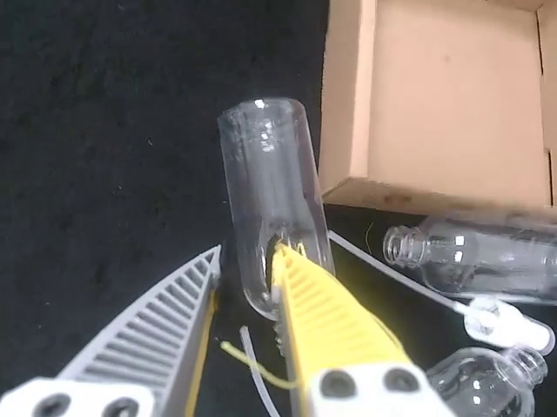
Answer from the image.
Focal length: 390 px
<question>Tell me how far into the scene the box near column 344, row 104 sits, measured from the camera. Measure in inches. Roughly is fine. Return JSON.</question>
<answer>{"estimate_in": 7}</answer>
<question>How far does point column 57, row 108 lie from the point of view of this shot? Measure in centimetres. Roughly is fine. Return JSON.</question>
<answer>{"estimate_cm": 20}</answer>
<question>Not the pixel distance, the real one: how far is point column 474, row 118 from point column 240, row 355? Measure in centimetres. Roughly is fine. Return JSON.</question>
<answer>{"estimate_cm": 19}</answer>
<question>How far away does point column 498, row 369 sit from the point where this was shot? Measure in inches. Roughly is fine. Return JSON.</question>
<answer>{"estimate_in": 7}</answer>
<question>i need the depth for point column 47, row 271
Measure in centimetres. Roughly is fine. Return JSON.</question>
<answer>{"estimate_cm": 18}</answer>
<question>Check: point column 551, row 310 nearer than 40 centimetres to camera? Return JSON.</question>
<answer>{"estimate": true}</answer>
